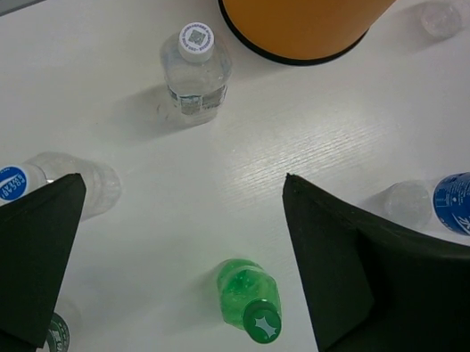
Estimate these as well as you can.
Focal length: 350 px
<question>From the camera's view, to catch the blue label at pixel (455, 200) before it topples sideways into the green bottle at pixel (249, 296), put the support on its right or left side?</question>
<answer>left</answer>
<question>In standard pixel coordinates, does the blue label at pixel (455, 200) have a larger x-coordinate than the green bottle at pixel (249, 296)?</question>
<answer>yes</answer>
<question>If you crop this photo from the bottom edge upward, is the white plastic cap at pixel (197, 36) the last of the two to be cut away, compared with the blue label at pixel (455, 200)?</question>
<answer>yes</answer>
<question>If paint floods the photo upward from the bottom, does the blue label at pixel (455, 200) stay clear of it longer than the white plastic cap at pixel (197, 36)?</question>
<answer>no</answer>
